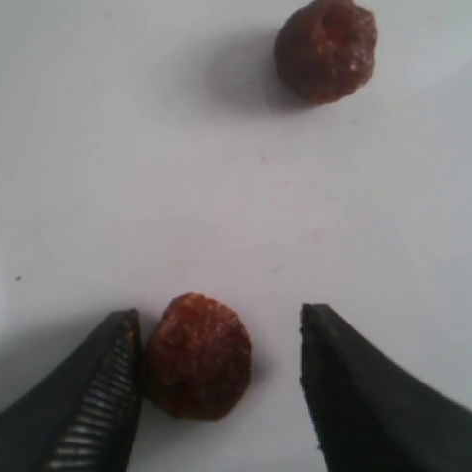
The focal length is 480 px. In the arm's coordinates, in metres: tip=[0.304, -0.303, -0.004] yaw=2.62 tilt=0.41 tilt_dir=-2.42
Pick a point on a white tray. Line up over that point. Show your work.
White tray: at (108, 154)
Spot straight below the gripper: (219, 342)
Offset right in the picture ≈ -0.029 m
Offset up in the picture ≈ 0.048 m
Picture right, in the arm's axes = (cos(yaw), sin(yaw)) = (cos(2.62), sin(2.62)) = (-0.867, 0.498)
Picture up, in the arm's axes = (-sin(yaw), cos(yaw)) = (-0.498, -0.867)
Move = offset right × picture right + offset up × picture up = -0.029 × (-0.867, 0.498) + 0.048 × (-0.498, -0.867) = (0.001, -0.056) m
New position = tip + move = (0.304, -0.303) + (0.001, -0.056) = (0.305, -0.359) m
Length of the move = √(0.001² + (-0.056)²) = 0.056 m
Lined up before the move (within 0.02 m)? 0.056 ≥ 0.02, so no
